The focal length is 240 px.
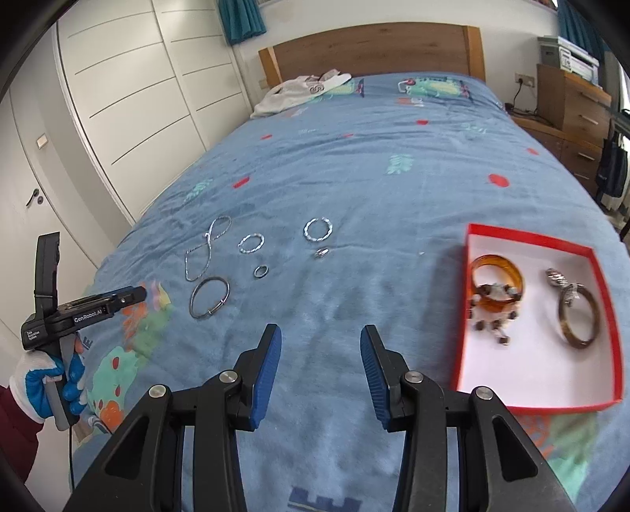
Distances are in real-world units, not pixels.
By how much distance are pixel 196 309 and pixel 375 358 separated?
0.290m

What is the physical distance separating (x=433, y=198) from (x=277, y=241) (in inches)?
9.78

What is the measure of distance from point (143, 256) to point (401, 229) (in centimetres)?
53.7

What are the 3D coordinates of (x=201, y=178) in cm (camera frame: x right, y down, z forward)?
(-37.3, -28.3, 66.3)

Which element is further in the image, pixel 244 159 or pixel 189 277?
pixel 244 159

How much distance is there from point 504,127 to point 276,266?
869 millimetres

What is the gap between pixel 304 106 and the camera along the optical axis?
1.054 m

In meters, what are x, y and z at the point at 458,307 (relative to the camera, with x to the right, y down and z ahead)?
(0.138, 0.039, 0.214)

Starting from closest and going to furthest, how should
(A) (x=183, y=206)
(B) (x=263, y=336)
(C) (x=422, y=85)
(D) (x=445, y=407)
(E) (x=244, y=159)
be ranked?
(D) (x=445, y=407), (B) (x=263, y=336), (A) (x=183, y=206), (E) (x=244, y=159), (C) (x=422, y=85)

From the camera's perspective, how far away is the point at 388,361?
0.286 feet

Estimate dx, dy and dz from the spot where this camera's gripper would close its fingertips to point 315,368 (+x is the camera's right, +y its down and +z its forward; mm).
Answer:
(-6, 57, 84)

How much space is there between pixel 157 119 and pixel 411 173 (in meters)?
1.370

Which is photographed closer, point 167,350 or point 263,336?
point 263,336

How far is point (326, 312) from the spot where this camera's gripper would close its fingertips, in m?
0.121

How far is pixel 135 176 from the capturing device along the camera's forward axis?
0.910 m

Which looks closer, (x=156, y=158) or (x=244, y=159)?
(x=244, y=159)

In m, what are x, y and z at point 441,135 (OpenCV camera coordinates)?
(0.322, -0.355, 0.517)

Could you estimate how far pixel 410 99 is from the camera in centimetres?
85.4

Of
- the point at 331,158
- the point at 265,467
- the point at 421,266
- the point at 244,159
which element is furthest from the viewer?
the point at 244,159

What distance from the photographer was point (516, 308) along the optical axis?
183 millimetres

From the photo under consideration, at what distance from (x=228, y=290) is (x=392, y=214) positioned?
0.821 ft

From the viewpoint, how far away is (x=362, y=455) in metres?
0.153

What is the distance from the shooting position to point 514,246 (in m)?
0.230

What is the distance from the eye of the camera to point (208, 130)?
4.368 ft

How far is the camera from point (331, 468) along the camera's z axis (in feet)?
0.493

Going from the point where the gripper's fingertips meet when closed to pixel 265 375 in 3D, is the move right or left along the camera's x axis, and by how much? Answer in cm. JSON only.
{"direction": "left", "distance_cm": 2.2}

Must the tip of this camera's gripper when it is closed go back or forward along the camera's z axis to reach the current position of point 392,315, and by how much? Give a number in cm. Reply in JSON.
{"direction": "forward", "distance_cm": 9.7}
